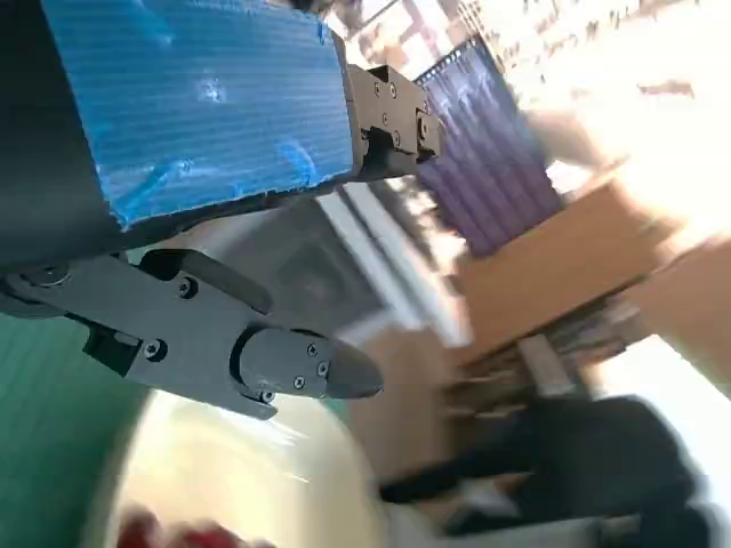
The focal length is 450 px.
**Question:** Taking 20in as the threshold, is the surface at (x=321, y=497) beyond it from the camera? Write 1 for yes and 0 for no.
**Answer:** 0

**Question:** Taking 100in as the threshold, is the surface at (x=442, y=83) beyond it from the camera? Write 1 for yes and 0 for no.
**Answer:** 0

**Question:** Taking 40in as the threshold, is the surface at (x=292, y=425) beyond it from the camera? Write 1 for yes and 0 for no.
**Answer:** 0

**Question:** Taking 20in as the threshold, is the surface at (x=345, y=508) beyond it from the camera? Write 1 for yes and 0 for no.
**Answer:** 0

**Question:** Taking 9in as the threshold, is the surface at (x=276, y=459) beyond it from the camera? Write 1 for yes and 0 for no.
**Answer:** 1

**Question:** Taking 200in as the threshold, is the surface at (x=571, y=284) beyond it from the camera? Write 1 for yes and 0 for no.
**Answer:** 0

